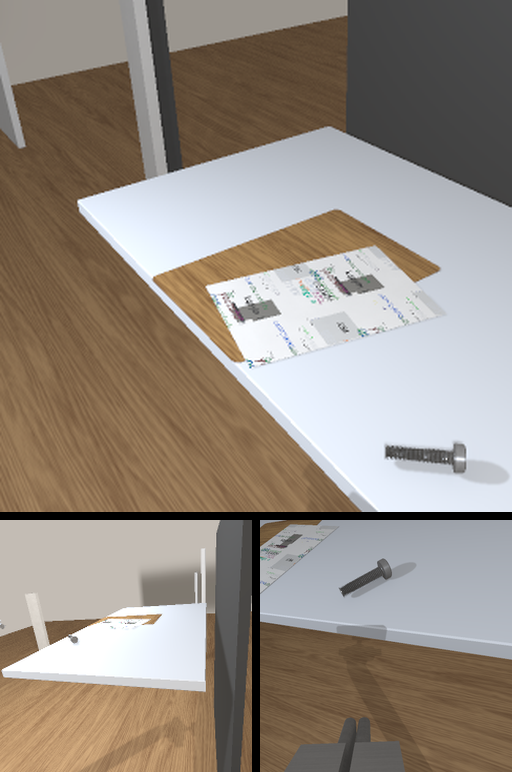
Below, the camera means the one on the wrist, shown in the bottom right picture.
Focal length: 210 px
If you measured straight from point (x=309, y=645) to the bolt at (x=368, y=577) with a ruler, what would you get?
My estimate is 133.8 cm.
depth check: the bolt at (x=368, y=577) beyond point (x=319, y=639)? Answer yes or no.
No.
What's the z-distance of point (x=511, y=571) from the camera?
About 27.8 cm.
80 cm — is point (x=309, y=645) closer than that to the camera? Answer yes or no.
No.
